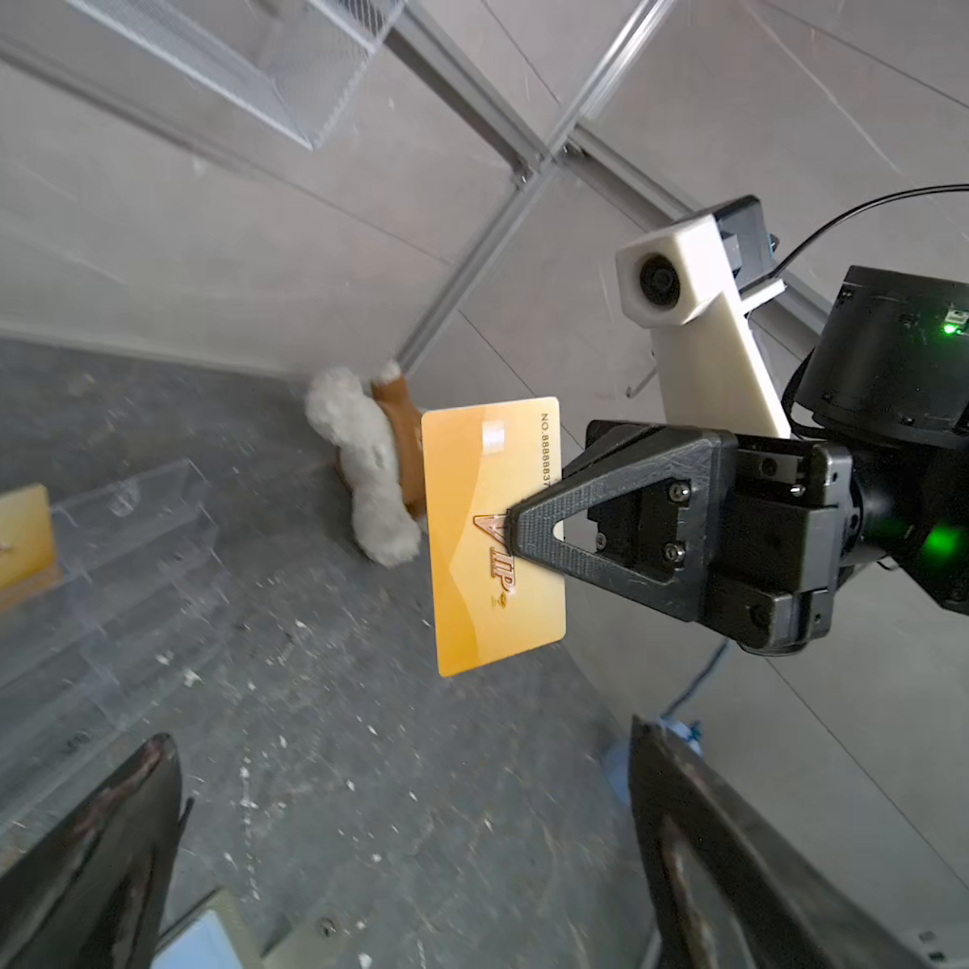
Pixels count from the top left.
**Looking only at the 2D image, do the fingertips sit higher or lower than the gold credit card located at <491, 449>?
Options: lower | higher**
lower

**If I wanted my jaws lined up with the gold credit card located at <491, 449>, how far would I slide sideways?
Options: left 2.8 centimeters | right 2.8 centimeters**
right 2.8 centimeters

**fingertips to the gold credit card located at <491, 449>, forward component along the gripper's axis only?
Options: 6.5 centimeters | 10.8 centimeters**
10.8 centimeters

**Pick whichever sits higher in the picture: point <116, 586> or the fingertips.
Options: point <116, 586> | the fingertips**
point <116, 586>

